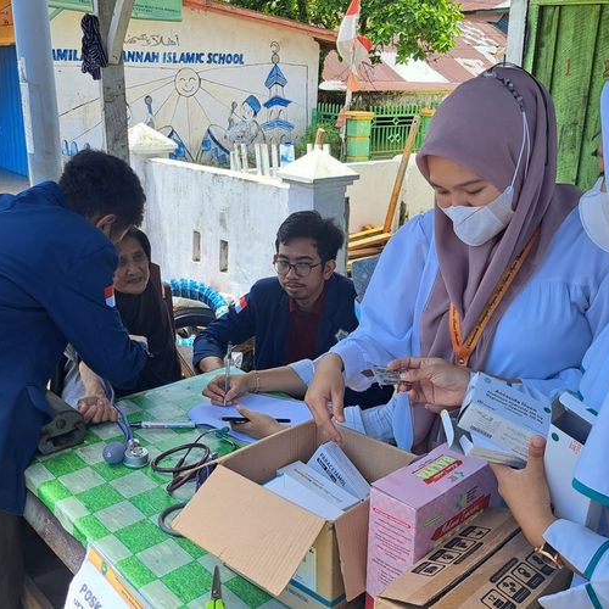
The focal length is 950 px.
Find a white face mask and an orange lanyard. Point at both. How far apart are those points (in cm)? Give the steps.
White face mask: at (487, 213), depth ≈ 162.0 cm
Orange lanyard: at (487, 311), depth ≈ 164.2 cm
Offset across the image ≈ 16.6 cm
Depth offset = 164.2 - 162.0 = 2.2 cm
Total distance = √(offset across the image² + depth offset²) = √(16.6² + 2.2²) = 16.7 cm
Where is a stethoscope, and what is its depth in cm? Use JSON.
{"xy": [177, 470], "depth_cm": 179.2}
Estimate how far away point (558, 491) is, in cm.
130.7
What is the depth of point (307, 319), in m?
2.683
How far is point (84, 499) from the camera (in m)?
1.721
